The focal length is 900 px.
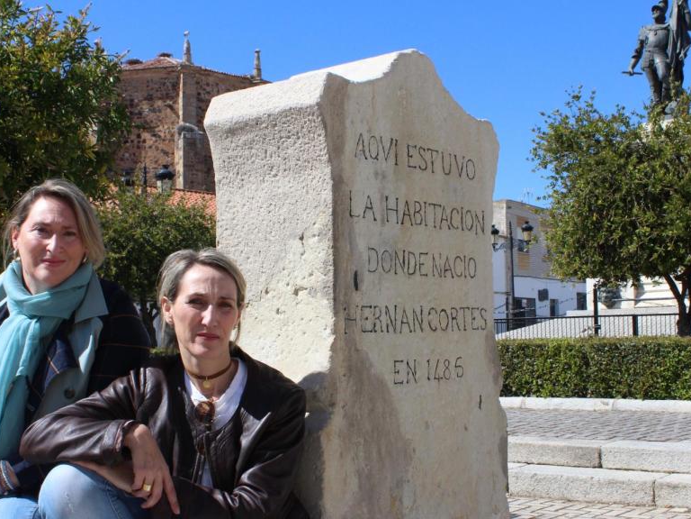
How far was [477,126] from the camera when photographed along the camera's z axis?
187 inches

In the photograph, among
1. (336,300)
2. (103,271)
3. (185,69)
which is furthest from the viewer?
(185,69)

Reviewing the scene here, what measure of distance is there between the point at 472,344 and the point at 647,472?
3150 mm

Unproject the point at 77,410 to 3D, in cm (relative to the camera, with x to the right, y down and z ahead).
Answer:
(-84, 47, 282)

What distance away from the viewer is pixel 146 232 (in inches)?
1001

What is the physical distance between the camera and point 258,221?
391cm

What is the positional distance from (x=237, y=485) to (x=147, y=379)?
0.46 m

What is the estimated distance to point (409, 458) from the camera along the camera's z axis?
4098 millimetres

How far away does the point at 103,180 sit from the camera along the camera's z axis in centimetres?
673

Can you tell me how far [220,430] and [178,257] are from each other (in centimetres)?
63

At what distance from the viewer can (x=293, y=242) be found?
12.4 ft

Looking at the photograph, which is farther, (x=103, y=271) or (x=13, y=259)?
(x=103, y=271)

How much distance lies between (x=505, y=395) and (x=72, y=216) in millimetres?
11571

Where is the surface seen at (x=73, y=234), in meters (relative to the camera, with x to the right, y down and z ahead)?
(-0.95, -0.09, 3.15)

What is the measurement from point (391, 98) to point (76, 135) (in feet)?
10.1

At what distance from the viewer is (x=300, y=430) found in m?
3.10

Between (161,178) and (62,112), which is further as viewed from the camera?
(161,178)

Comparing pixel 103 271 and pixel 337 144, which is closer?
pixel 337 144

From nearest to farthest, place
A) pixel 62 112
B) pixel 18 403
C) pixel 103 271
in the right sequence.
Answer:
pixel 18 403, pixel 62 112, pixel 103 271

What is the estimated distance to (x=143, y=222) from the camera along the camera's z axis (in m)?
25.6

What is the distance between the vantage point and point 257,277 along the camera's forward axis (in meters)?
3.91

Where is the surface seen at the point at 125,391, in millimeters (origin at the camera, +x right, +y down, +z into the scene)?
(-725, 434, 2969)

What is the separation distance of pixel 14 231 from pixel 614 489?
5.08 meters
